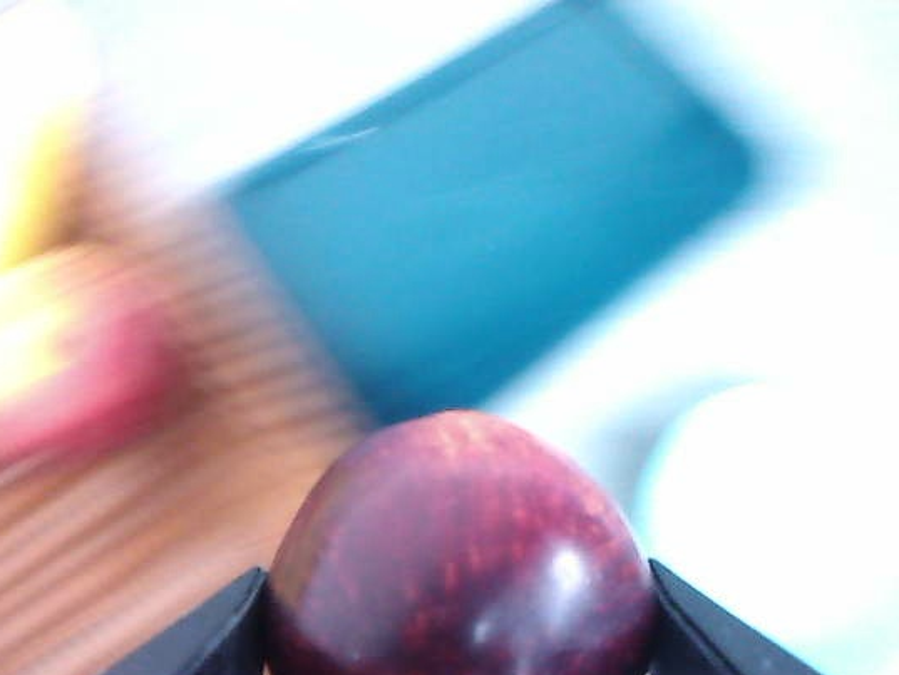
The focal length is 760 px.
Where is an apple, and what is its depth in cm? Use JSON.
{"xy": [462, 603], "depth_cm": 9.0}
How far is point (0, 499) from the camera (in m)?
0.309
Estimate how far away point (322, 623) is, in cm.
9.5
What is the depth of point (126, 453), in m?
0.318
